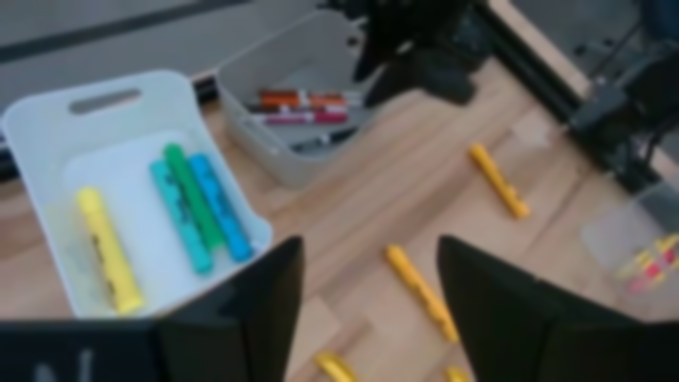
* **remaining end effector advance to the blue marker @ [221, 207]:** 0.211 m.
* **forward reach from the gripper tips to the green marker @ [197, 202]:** 0.209 m.
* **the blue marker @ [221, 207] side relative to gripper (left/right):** Left.
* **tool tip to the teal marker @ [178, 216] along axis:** 0.193 m.
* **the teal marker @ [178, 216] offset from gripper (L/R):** Left: 0.162 m.
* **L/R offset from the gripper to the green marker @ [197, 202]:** Left: 0.150 m.
